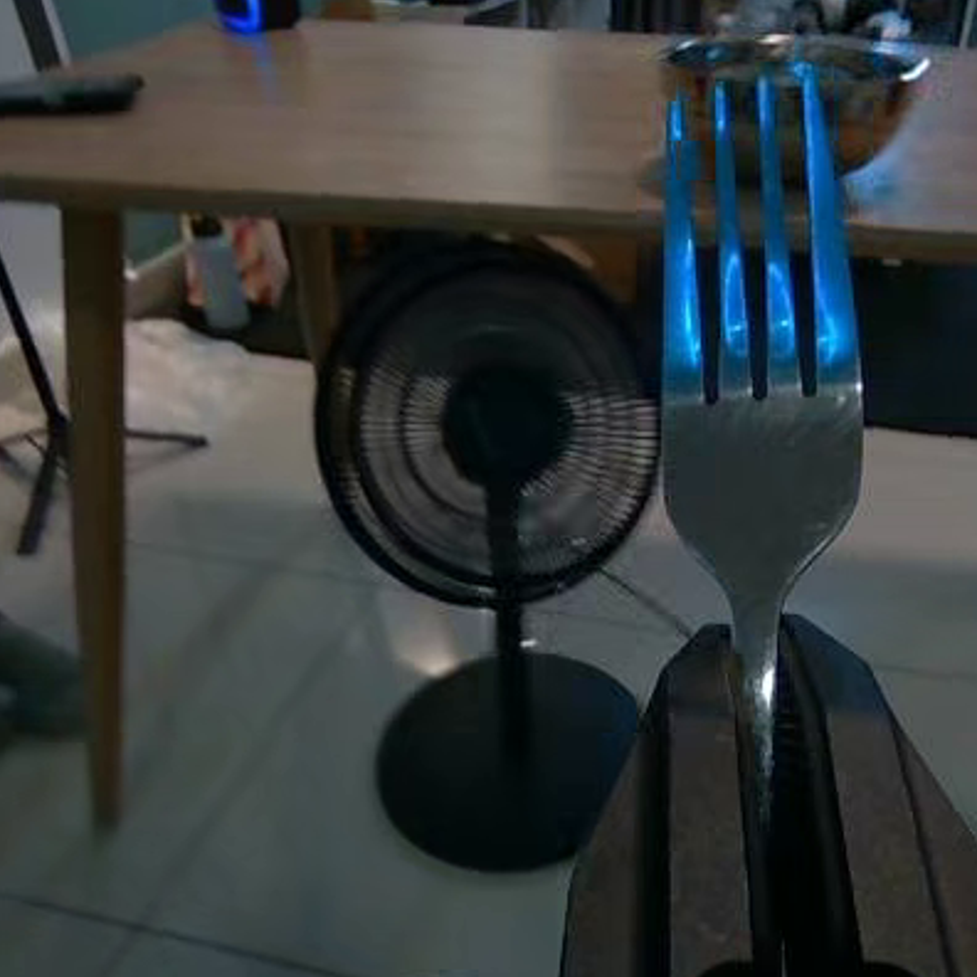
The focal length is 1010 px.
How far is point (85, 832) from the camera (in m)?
1.05
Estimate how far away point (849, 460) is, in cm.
11.8
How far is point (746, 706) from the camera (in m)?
0.09
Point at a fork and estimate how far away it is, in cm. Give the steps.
Pixel: (761, 467)
Endpoints: (670, 509), (855, 505)
Span in pixels = sqrt((855 - 670)**2 + (509 - 505)**2) = 185 px
Real span ~ 2.2 cm
Depth = focal length * real span / span in pixels = 1010 * 2.2 / 185 = 12.0 cm
